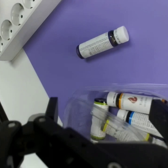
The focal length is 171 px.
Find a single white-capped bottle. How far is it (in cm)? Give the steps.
Position in the image: (97, 45)
Edges: (77, 53), (127, 32)
Apparent size = √((127 − 77)² + (53 − 32)²) = 54 px
Actual size ≈ 8.0 cm
Distance from the camera = focal length × actual size / apparent size = 171 × 8.0 / 54 = 25.3 cm
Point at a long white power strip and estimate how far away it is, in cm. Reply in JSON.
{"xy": [30, 31], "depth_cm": 34.0}
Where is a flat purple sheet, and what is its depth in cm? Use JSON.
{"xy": [142, 60], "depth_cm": 24.3}
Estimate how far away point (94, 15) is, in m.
0.274
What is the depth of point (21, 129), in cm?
11.1
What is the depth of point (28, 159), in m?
0.417
